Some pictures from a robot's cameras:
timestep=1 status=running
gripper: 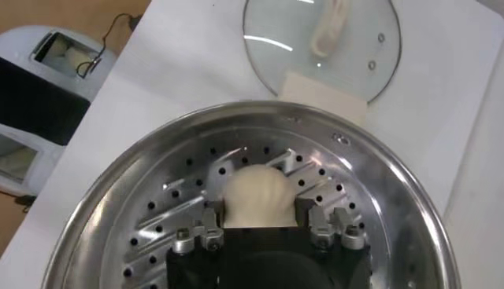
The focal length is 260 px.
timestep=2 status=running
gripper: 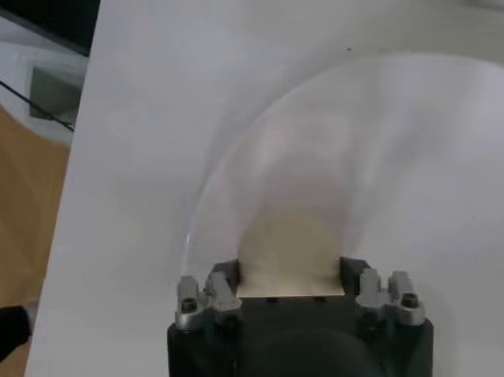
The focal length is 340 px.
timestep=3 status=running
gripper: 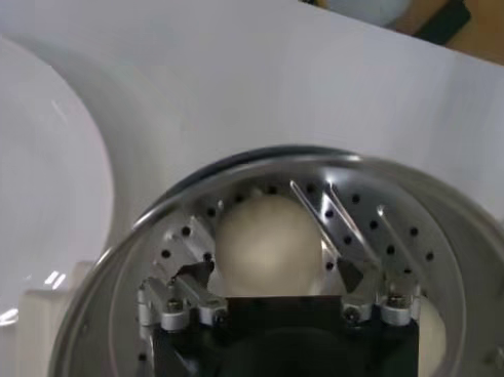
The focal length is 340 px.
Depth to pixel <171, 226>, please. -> approx. 24.6 cm
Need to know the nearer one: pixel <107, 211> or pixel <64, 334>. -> pixel <64, 334>
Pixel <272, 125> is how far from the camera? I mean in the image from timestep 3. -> approx. 38.5 cm
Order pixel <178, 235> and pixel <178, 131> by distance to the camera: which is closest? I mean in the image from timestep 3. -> pixel <178, 235>
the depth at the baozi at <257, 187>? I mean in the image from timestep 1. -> approx. 22.7 cm
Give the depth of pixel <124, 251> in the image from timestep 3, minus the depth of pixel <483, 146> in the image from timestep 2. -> -4.6 cm
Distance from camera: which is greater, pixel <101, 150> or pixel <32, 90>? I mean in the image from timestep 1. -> pixel <32, 90>
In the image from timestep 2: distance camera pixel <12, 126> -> approx. 116.8 cm
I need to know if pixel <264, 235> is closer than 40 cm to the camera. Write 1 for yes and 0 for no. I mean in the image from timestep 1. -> 1
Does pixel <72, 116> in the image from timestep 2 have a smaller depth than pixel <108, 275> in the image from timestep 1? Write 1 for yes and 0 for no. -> 0
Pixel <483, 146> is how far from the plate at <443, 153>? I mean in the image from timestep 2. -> approx. 2.7 cm
